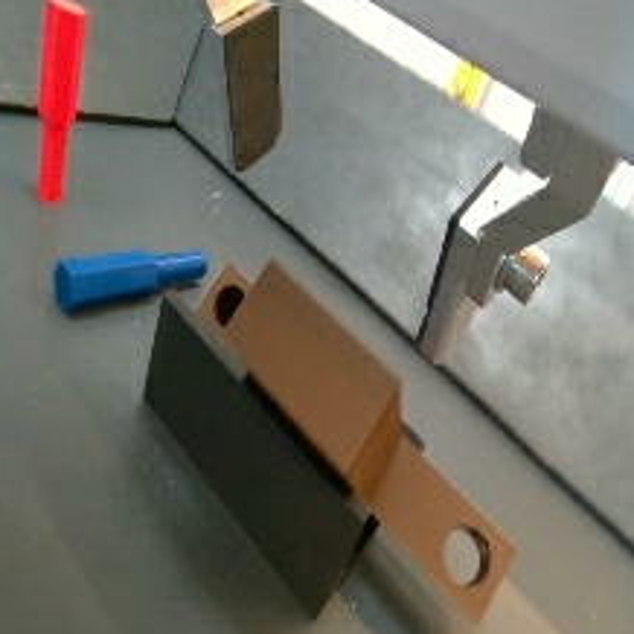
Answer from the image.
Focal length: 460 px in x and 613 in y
Judging by eye, the spot at (356, 68) is 50.8 centimetres from the camera.
Along the camera's viewing axis, the spot at (594, 338) is 37.5 centimetres out.
In this image, the depth of the spot at (594, 542) is roughly 31.7 centimetres.
